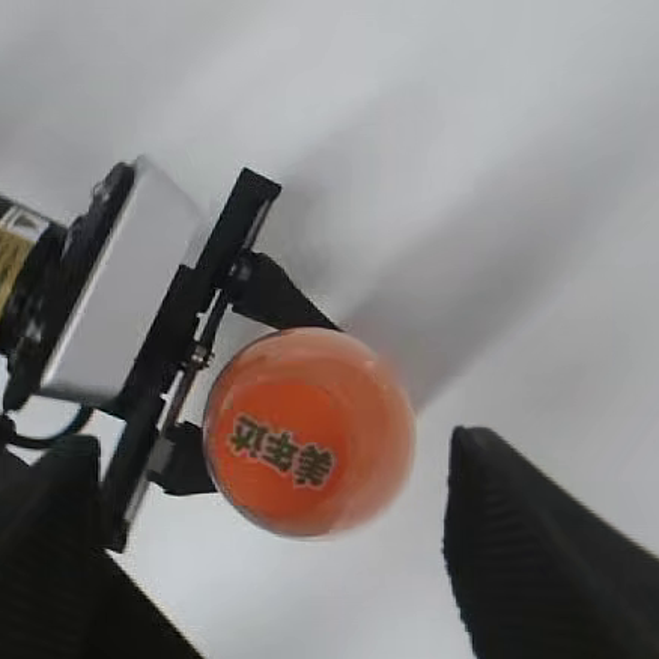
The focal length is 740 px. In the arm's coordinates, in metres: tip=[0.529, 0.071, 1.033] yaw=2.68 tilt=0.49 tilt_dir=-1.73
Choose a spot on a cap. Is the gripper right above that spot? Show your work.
Cap: pixel (310, 434)
Going straight down, the gripper lands at: (297, 464)
Gap right in the picture ≈ 0.003 m
Gap up in the picture ≈ 0.006 m
Picture right, in the arm's axes = (cos(yaw), sin(yaw)) = (cos(2.68), sin(2.68)) = (-0.895, 0.445)
Picture up, in the arm's axes = (-sin(yaw), cos(yaw)) = (-0.445, -0.895)
Move = gap right × picture right + gap up × picture up = 0.003 × (-0.895, 0.445) + 0.006 × (-0.445, -0.895) = (-0.005, -0.004) m
New position = tip + move = (0.529, 0.071) + (-0.005, -0.004) = (0.524, 0.067) m
Length of the move = √((-0.005)² + (-0.004)²) = 0.006 m
Lined up (within 0.02 m)? 0.006 < 0.02, so yes
